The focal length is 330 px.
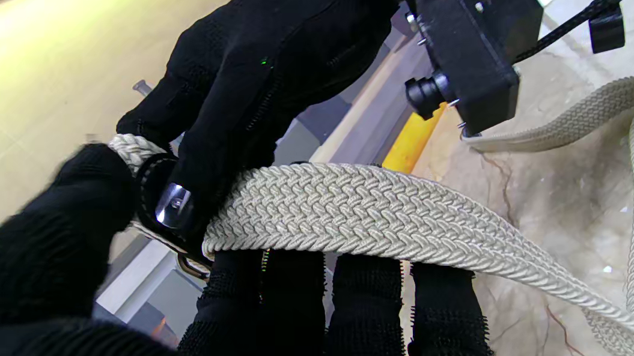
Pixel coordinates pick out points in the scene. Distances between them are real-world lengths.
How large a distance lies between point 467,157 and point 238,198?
0.458 meters

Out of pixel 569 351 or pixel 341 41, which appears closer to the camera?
pixel 341 41

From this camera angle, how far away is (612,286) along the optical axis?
0.217 metres

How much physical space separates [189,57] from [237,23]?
31 mm

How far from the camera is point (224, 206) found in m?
0.117

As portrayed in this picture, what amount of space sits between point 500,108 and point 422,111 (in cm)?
2.6

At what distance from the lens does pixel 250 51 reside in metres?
0.120

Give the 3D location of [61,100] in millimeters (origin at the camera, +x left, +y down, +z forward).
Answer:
(327, -100, 393)

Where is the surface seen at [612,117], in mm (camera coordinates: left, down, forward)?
(-253, -52, 306)

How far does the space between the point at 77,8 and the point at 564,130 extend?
2.011 feet

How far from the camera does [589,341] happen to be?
0.205 meters

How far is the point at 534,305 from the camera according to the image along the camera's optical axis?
0.821 ft

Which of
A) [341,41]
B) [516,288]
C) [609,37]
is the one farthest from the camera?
[516,288]

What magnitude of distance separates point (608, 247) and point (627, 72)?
8.14 inches

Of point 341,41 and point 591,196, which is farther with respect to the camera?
point 591,196

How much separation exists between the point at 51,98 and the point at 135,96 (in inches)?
3.89

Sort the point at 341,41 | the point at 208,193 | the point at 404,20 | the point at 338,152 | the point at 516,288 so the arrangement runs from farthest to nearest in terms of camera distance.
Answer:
the point at 404,20, the point at 338,152, the point at 516,288, the point at 341,41, the point at 208,193

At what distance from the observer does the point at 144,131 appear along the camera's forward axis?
14.9cm

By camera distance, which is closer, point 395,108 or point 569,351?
point 569,351

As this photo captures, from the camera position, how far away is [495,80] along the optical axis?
0.109 meters

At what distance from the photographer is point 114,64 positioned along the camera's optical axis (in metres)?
0.441

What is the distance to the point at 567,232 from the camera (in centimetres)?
27.1

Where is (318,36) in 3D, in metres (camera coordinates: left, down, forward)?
(0.000, -0.055, 0.131)
